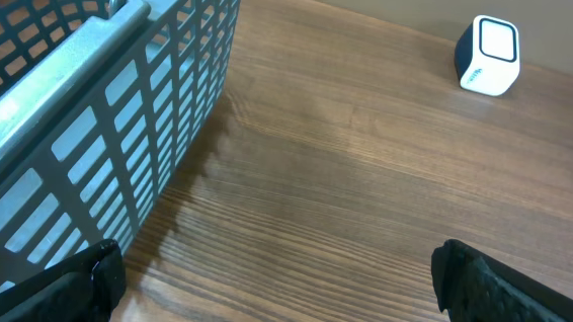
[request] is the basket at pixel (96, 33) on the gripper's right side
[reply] no
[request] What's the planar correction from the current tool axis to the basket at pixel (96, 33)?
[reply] left: 7.8 centimetres; up: 5.2 centimetres
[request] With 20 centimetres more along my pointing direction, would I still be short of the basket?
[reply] no
